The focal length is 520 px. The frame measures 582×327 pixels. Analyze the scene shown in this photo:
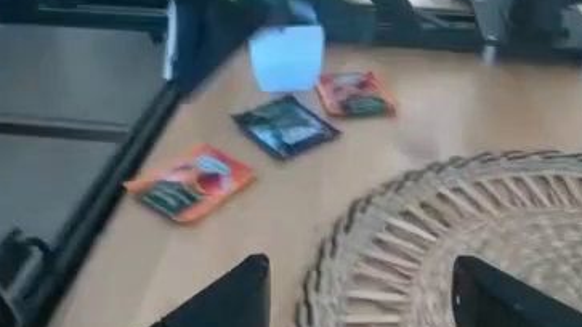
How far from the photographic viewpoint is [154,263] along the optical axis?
32.0 cm

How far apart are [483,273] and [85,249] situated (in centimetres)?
29.2

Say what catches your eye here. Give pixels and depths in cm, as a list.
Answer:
- red sachet (355,95): 47.9 cm
- dark sachet (282,127): 43.6 cm

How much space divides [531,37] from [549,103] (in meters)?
0.11

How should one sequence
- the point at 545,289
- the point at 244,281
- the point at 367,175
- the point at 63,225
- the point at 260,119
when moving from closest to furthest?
1. the point at 244,281
2. the point at 545,289
3. the point at 63,225
4. the point at 367,175
5. the point at 260,119

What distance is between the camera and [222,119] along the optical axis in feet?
1.48

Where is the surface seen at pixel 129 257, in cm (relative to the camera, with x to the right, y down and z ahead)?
(-10.0, 5.9, 32.5)

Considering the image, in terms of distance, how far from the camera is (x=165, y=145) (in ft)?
1.38

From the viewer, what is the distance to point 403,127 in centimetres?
44.4

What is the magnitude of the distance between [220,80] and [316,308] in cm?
28.1

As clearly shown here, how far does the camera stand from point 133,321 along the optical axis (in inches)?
11.26

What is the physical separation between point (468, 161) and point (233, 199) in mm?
183

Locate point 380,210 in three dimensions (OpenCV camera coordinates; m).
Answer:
(0.062, 0.033, 0.353)

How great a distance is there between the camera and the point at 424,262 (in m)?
0.32

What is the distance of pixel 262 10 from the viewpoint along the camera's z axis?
312 millimetres

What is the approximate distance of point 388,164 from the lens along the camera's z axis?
401 millimetres

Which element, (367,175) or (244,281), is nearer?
(244,281)

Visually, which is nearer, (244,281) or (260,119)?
(244,281)
